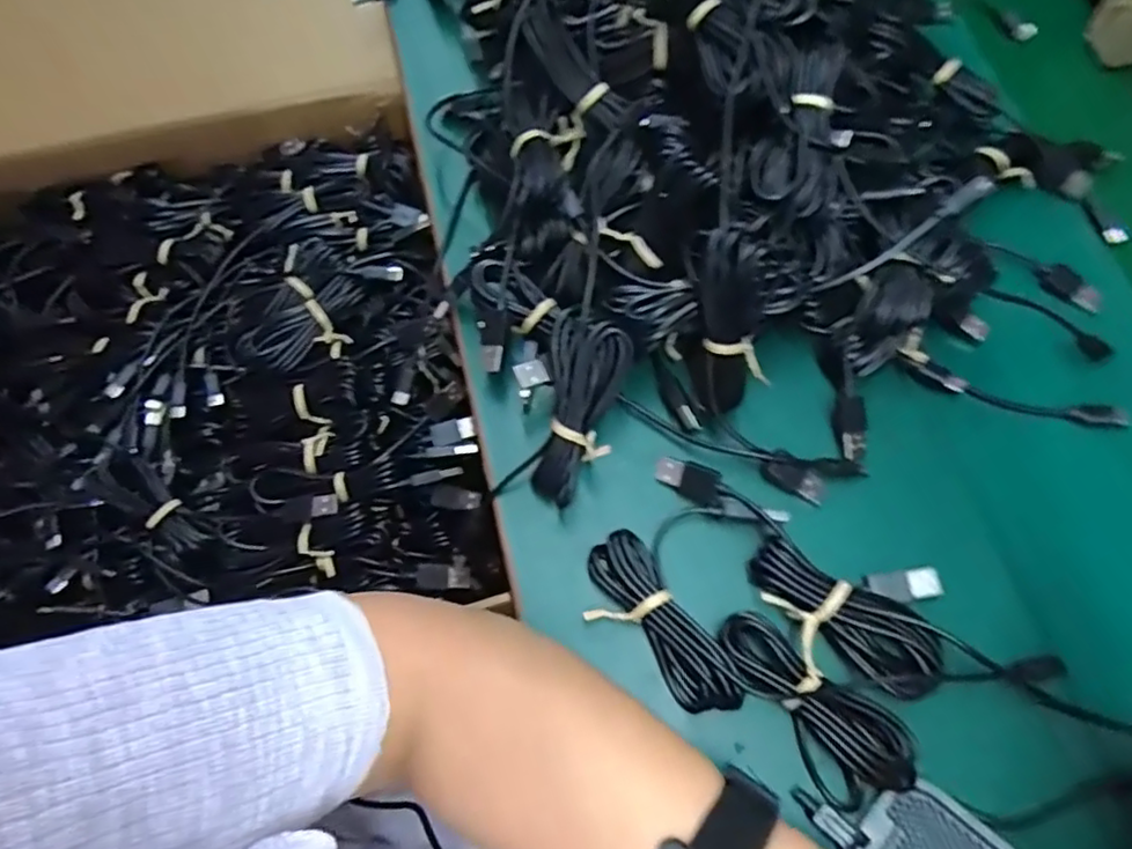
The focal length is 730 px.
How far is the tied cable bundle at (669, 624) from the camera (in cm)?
32.2
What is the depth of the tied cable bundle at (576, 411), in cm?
34.1
